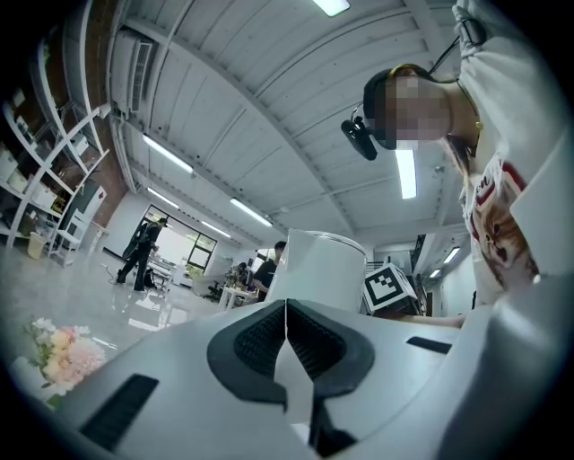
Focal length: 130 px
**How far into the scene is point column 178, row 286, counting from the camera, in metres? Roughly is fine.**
4.25 m or so.

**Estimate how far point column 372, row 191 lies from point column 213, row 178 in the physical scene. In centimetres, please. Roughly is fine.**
I get 332 cm.

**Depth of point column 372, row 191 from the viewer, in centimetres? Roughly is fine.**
Maybe 221 cm.

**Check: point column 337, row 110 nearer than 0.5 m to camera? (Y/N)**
N

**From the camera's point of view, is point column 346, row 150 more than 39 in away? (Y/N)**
Y

